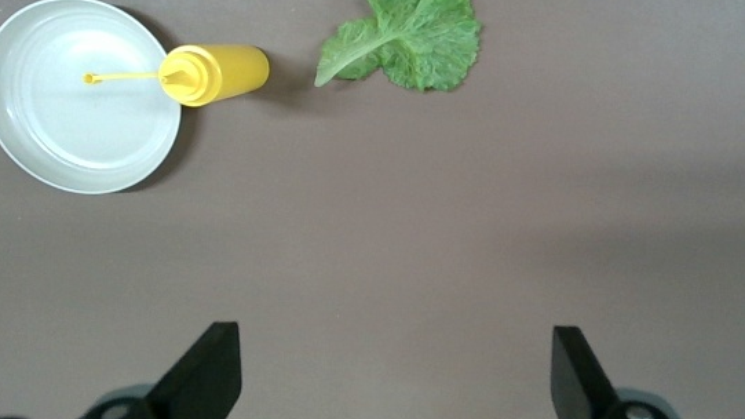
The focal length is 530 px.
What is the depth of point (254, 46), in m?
0.546
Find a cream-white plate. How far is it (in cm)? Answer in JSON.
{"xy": [84, 138], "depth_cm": 55.6}
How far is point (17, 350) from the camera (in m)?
0.603
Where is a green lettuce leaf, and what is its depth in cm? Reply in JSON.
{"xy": [422, 32], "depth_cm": 52.4}
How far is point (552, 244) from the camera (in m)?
0.581
